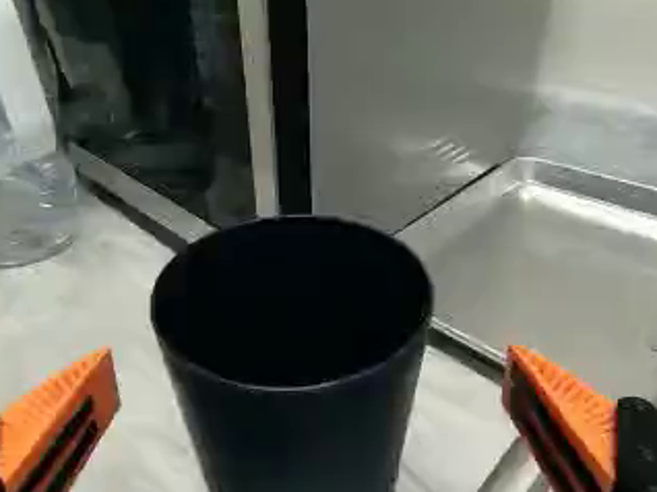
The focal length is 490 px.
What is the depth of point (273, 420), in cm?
12.7
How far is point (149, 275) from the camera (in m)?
0.446
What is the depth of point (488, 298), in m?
0.403
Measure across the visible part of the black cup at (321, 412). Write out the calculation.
Real size ≈ 7.0 cm
Edges: (199, 454), (416, 380)
Apparent size = √((416 − 199)² + (454 − 380)²) = 229 px
